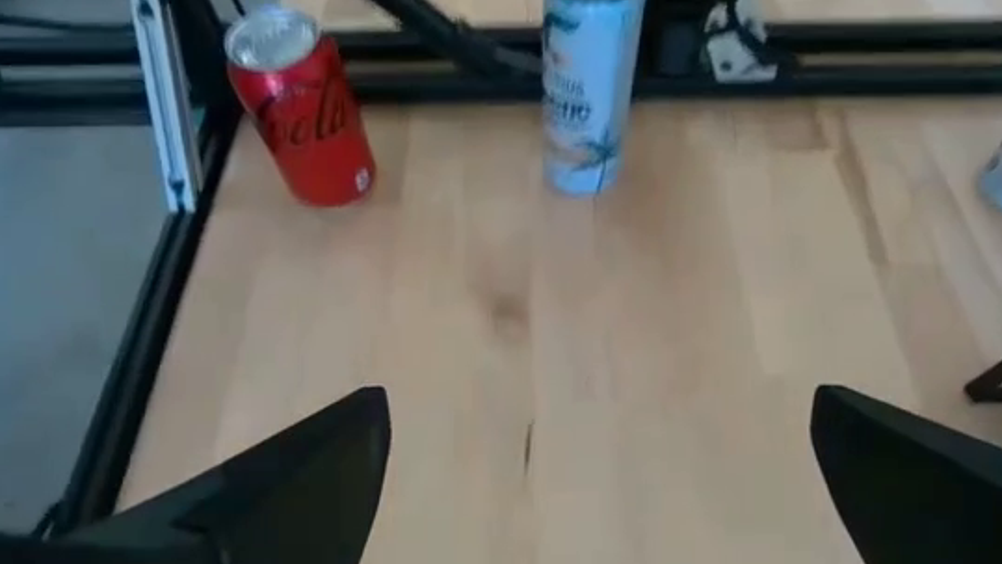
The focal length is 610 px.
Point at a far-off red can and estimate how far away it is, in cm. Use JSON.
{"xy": [283, 58], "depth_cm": 33.8}
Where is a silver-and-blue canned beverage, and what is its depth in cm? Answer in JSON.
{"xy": [593, 8], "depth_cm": 31.3}
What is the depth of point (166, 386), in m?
0.372
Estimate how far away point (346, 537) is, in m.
0.087
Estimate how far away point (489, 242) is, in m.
0.425
